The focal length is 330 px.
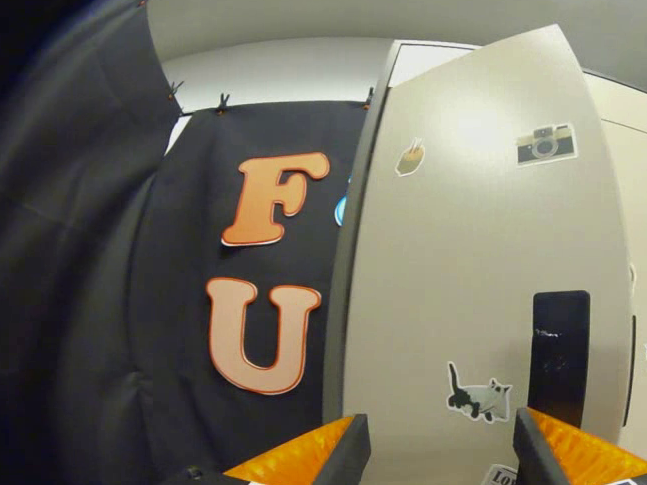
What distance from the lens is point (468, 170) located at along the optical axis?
246mm

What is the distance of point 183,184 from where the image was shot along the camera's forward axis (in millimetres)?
924

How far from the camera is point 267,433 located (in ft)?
2.303

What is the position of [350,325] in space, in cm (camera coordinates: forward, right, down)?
(30.1, 2.3, 9.1)

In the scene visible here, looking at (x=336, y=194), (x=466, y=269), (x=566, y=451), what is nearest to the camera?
(x=566, y=451)

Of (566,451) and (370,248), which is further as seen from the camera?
(370,248)

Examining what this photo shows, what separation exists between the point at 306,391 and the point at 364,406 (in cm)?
51.2

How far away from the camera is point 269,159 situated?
92.3cm

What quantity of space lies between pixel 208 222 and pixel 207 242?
0.065 m

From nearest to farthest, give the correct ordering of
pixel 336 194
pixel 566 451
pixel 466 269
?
pixel 566 451
pixel 466 269
pixel 336 194

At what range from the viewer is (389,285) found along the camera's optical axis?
0.279m

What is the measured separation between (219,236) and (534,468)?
0.885 meters

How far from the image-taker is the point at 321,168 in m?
0.873

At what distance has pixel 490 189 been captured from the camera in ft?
0.732

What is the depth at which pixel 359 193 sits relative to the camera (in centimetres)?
34.7

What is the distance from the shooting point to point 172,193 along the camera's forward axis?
2.963 ft

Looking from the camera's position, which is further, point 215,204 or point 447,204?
point 215,204

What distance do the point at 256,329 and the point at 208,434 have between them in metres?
0.413

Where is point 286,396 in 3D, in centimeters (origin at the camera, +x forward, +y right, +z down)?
(71.3, -12.0, 41.7)

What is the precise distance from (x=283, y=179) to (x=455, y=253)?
0.718 metres

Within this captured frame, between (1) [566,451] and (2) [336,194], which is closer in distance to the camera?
(1) [566,451]

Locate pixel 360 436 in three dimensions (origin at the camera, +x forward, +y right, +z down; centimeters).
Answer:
(12.5, 0.9, 10.2)

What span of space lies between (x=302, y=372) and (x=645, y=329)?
703 millimetres
